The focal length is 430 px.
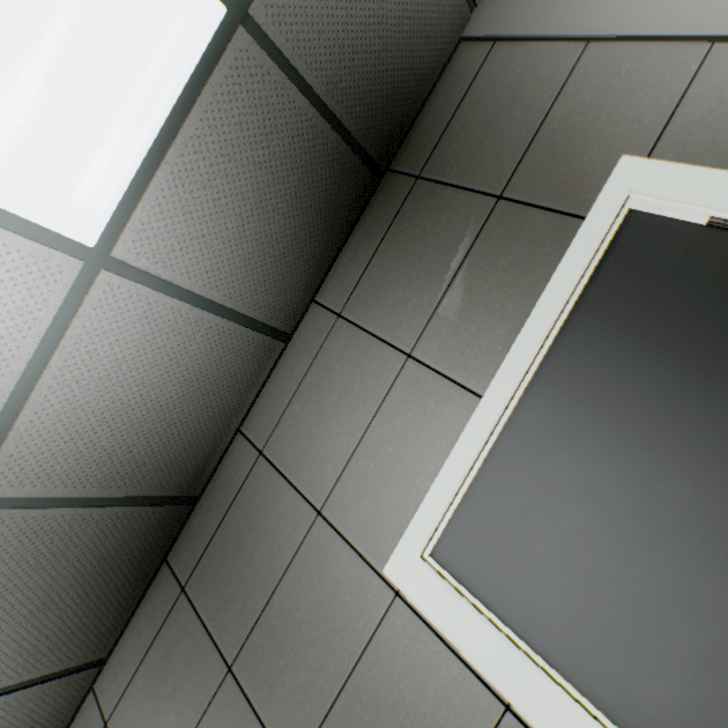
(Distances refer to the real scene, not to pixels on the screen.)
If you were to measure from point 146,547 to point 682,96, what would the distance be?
3.14m

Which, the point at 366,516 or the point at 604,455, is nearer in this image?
the point at 604,455

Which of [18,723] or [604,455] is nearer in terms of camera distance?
[604,455]

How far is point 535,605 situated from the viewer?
1.41m

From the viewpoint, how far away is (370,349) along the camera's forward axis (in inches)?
81.0

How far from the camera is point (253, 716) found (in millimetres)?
1926

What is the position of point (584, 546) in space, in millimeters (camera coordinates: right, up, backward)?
(708, -581, -1374)

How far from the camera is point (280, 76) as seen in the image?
1.68m

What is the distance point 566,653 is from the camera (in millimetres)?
1338

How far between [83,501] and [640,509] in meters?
2.18

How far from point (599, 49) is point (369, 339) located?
1630 mm

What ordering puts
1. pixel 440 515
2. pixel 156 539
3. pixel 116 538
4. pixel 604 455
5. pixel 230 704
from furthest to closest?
pixel 156 539
pixel 116 538
pixel 230 704
pixel 440 515
pixel 604 455

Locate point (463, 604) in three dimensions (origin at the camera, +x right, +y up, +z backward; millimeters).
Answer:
(353, -834, -1529)

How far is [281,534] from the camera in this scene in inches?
81.9

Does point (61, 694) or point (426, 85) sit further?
point (61, 694)

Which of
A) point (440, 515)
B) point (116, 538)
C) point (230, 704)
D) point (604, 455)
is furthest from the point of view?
point (116, 538)

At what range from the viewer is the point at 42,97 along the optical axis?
1275 millimetres

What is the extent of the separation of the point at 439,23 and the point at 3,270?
2168 millimetres

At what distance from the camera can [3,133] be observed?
1.26 meters

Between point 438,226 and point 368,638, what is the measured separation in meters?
1.77

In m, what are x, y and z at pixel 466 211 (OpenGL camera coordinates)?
(0.48, 0.71, -1.95)

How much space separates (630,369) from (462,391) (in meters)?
0.60

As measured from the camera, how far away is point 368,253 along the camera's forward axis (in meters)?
2.22
